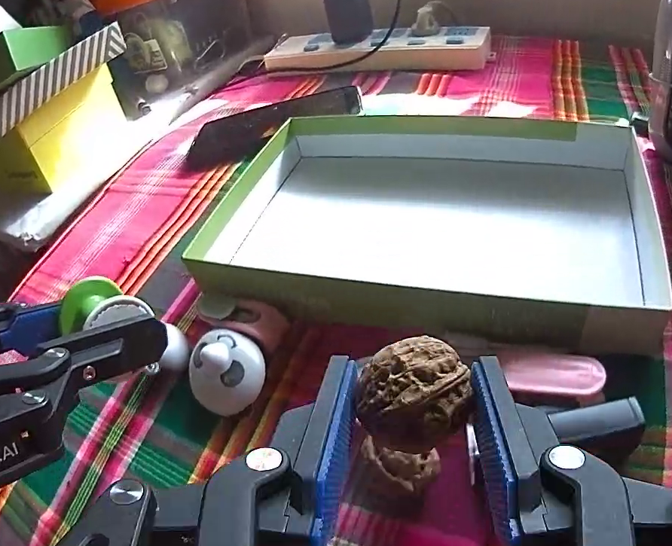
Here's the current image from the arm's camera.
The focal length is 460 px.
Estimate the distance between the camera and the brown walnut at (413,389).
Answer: 10cm
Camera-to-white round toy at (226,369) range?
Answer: 20cm
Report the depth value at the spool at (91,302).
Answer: 17cm
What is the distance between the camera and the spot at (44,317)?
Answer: 16cm
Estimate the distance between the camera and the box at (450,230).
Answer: 26cm
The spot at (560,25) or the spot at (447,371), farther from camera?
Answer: the spot at (560,25)
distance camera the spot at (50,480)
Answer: 20cm
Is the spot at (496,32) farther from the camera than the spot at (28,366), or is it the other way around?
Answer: the spot at (496,32)
